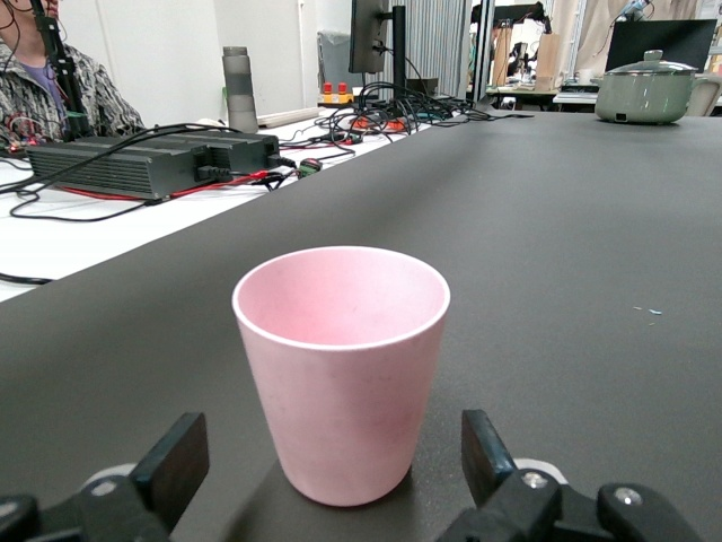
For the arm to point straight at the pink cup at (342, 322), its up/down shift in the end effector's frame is 3.9cm up.
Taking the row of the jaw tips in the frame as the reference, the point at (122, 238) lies above it.
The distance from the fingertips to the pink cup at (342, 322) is 5.1cm.
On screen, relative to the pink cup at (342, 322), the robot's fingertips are lower.
